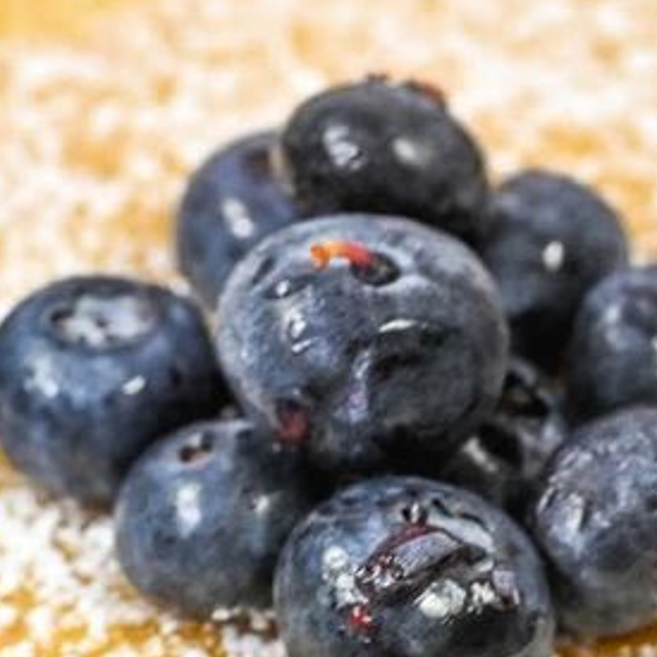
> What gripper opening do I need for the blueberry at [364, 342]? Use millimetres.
15 millimetres
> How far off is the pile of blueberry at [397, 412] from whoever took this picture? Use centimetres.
26.3 centimetres
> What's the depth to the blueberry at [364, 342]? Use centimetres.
26.3 centimetres
